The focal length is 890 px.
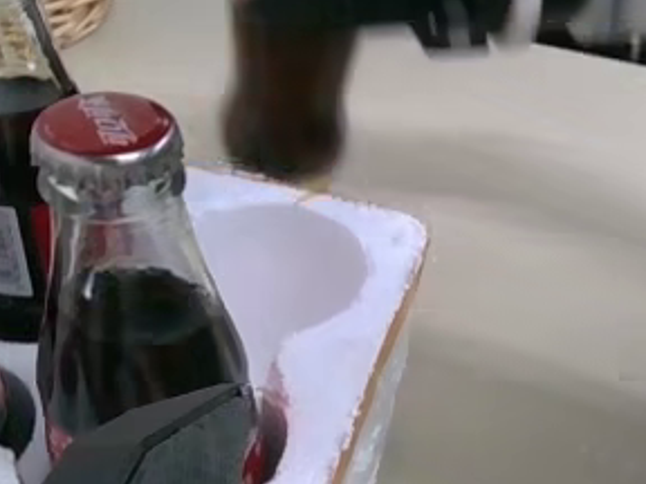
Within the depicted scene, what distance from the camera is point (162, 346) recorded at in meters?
0.21

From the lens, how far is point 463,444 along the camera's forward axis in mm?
353

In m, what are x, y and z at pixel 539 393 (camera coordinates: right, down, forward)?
(0.094, 0.066, 0.379)

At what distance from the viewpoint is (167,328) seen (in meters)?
0.20

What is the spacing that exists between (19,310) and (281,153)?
9.8 cm

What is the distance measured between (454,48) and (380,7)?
0.103ft

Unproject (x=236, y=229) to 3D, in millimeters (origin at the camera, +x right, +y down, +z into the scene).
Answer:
(-29, -3, 318)

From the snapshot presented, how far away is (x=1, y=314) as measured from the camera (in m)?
0.30

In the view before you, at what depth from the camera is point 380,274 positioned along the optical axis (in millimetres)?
288

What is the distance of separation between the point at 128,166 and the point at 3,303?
0.14 meters

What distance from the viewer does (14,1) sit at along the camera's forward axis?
0.28 meters

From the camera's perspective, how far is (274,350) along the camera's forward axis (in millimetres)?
283

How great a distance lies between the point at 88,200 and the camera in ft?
0.62

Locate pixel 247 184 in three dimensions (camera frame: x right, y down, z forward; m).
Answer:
(-0.025, -0.019, 0.325)

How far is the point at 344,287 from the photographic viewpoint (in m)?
0.29

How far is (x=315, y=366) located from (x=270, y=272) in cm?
5.8
